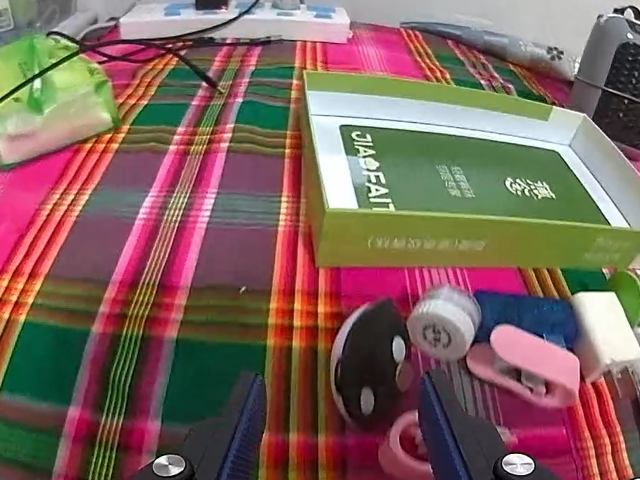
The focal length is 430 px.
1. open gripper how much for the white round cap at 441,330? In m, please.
Roughly 0.027 meters.
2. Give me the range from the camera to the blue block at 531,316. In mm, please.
Roughly 179 millimeters.
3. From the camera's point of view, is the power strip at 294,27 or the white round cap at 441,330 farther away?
The power strip.
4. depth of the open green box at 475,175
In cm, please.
Roughly 27.0 centimeters.
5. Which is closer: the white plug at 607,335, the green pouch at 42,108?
The white plug.
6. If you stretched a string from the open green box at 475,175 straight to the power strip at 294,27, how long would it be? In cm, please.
Roughly 27.3 centimeters.
